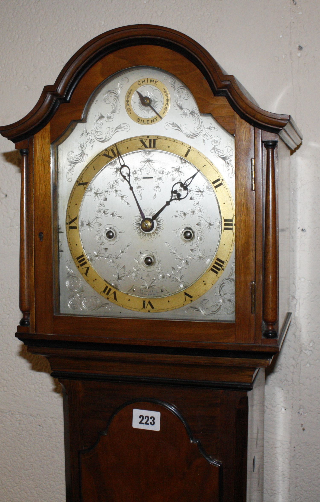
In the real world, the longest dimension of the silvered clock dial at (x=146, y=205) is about 36.4 centimetres.
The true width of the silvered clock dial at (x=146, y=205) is 25.5 centimetres.
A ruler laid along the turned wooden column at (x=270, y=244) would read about 27.0 centimetres.
